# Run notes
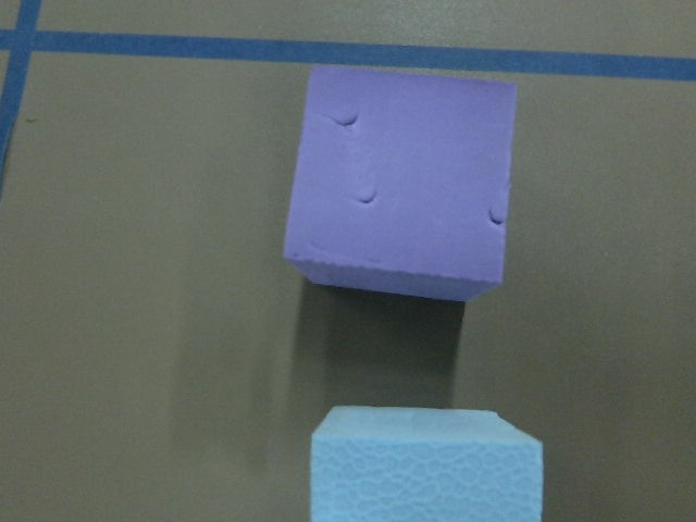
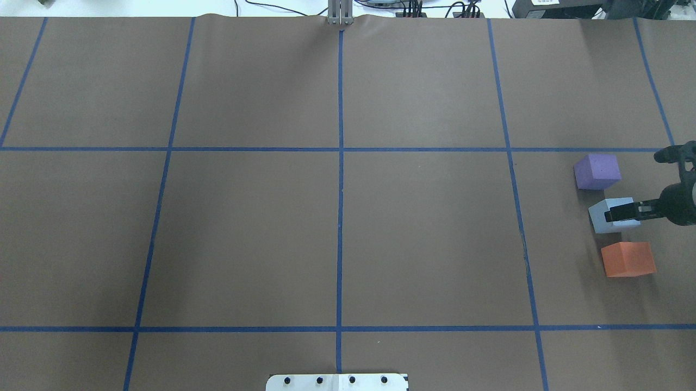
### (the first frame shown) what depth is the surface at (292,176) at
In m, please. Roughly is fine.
0.21 m

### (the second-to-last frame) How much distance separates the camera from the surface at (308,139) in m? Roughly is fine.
0.15 m

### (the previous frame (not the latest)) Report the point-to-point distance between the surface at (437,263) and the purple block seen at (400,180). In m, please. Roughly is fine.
0.03 m

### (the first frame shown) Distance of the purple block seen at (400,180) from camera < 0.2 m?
yes

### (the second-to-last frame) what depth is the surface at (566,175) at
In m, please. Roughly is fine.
0.20 m

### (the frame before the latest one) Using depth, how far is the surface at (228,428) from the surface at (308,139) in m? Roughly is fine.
0.12 m

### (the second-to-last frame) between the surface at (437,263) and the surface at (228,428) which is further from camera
the surface at (228,428)

